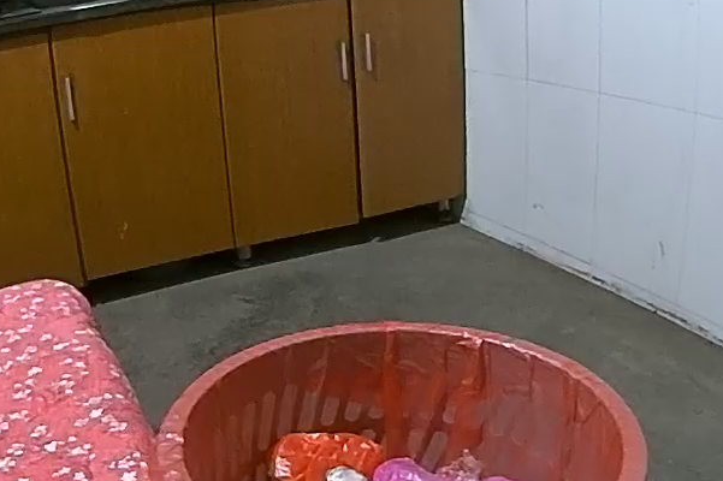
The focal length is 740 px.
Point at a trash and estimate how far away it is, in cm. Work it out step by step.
Position in the image: (298, 464)
Endpoints: (270, 465), (379, 465)
Span in pixels = 379 - 270 = 109 px
Real span ≈ 7.4 cm
Distance from the camera = focal length × real span / span in pixels = 740 × 7.4 / 109 = 50.2 cm
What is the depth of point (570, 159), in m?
1.764
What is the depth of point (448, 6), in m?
1.958
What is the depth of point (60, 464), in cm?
39.1
